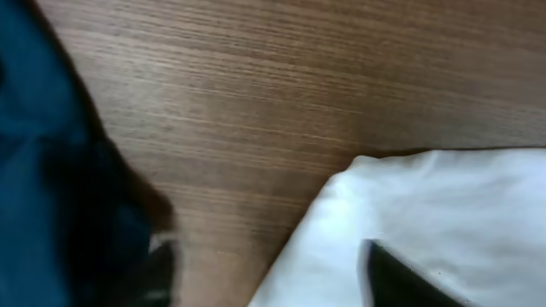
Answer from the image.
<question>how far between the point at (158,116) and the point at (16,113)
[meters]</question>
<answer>0.064</answer>
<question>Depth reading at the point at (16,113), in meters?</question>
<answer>0.132</answer>
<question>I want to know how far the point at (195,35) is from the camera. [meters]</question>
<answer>0.140</answer>
